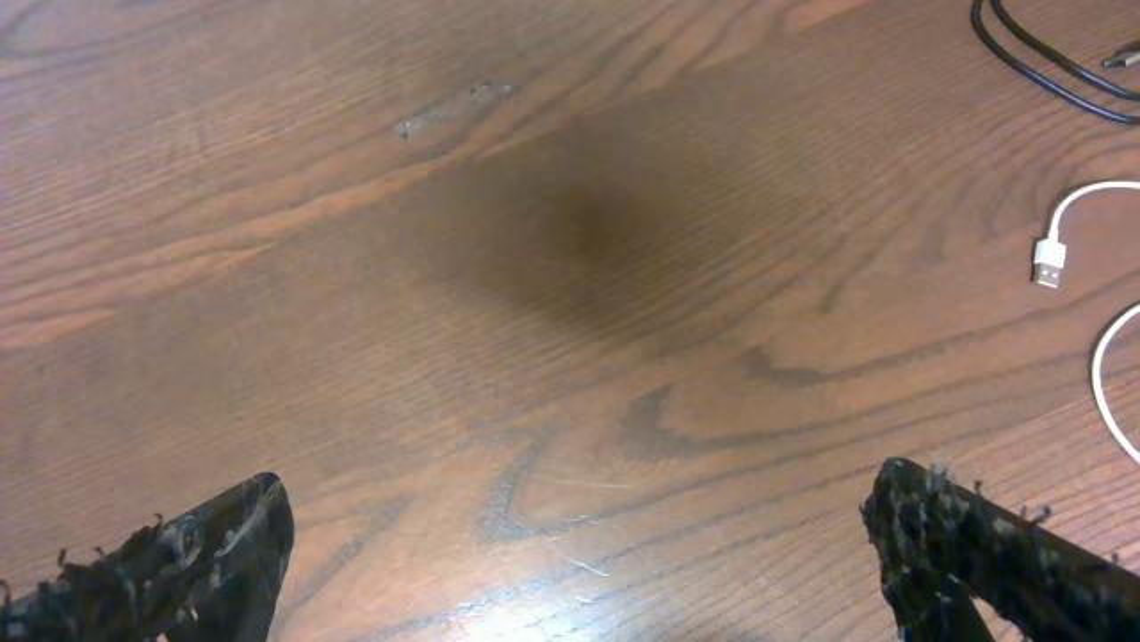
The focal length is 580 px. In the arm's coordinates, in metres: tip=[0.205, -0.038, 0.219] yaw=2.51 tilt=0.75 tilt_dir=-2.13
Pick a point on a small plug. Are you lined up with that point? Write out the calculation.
Small plug: pixel (1051, 248)
Spot straight below the gripper: (591, 517)
Offset right in the picture ≈ 0.265 m
Offset up in the picture ≈ 0.148 m
Picture right, in the arm's axes = (cos(yaw), sin(yaw)) = (cos(2.51), sin(2.51)) = (-0.807, 0.590)
Picture up, in the arm's axes = (-sin(yaw), cos(yaw)) = (-0.590, -0.807)
Move = offset right * picture right + offset up * picture up = 0.265 * (-0.807, 0.590) + 0.148 * (-0.590, -0.807) = (-0.301, 0.037) m
Goal = tip + move = (0.205, -0.038) + (-0.301, 0.037) = (-0.096, -0.001) m
Length of the move = sqrt((-0.301)^2 + 0.037^2) = 0.303 m
Lined up (within 0.02 m)? 0.303 >= 0.02, so no
